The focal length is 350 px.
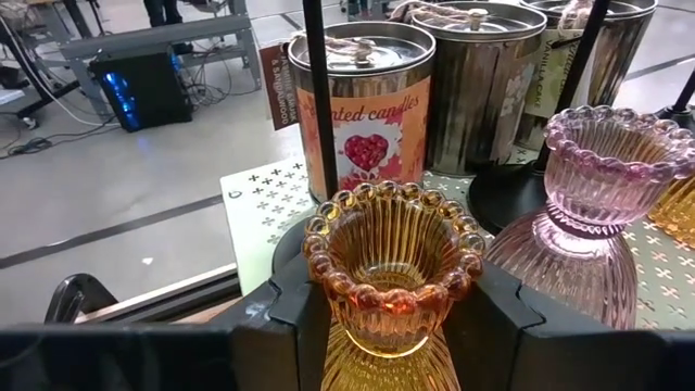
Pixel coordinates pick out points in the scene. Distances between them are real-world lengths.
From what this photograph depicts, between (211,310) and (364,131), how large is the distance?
0.239 metres

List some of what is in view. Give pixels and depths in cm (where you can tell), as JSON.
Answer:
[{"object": "pink glass holder", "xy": [592, 218]}, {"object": "narrow waist", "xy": [386, 330], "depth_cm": 7.8}]

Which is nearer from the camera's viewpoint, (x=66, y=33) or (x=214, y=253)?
(x=214, y=253)

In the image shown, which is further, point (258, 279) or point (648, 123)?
point (258, 279)

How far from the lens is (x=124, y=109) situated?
2.486 metres

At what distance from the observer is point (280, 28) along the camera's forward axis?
364.7 cm

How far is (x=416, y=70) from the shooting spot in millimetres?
165

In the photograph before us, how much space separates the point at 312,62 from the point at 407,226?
62mm

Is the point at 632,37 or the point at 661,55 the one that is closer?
the point at 632,37

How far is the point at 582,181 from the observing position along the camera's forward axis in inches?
4.14

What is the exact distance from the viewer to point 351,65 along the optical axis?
0.176 meters

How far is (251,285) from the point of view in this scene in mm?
181

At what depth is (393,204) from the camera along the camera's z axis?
9.2 centimetres

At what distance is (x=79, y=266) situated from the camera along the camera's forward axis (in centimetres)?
157.2

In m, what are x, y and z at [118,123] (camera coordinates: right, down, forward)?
(-1.802, -0.594, 2.710)

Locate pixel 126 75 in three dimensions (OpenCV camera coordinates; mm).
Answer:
(-1524, -844, 2367)

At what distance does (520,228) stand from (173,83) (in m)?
2.826

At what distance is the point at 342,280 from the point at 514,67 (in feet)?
0.592
